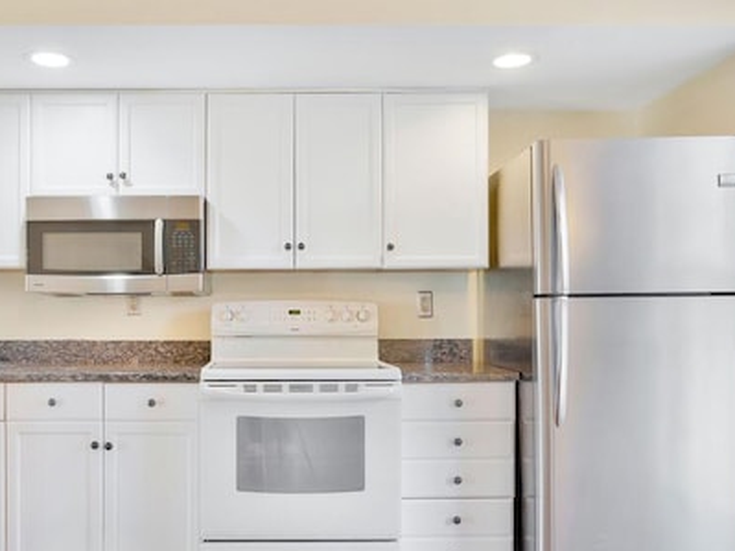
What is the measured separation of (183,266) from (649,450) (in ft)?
6.41

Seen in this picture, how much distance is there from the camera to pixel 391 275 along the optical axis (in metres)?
3.47

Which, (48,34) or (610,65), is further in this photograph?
(610,65)

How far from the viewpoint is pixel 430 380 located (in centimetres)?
286

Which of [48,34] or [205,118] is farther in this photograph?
[205,118]

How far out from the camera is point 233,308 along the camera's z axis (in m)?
3.11

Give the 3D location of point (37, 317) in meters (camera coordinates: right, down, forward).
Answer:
(-1.59, 0.20, 3.26)

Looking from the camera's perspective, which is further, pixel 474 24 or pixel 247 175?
pixel 247 175

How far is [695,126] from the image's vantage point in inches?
126

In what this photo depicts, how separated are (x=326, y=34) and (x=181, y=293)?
1330 mm

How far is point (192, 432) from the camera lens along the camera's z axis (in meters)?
2.75

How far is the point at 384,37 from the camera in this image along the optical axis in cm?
260

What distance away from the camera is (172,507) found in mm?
2711

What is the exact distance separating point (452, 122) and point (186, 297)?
146 cm

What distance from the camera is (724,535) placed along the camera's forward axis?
270 centimetres

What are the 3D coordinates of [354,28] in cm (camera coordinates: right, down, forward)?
(-5, -84, 251)

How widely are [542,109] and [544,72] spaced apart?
58cm

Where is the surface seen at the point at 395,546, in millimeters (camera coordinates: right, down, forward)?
(103, 1032, 2684)

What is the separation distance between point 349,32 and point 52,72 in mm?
1234

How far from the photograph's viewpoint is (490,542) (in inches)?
112

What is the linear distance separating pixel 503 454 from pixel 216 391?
1.17 metres
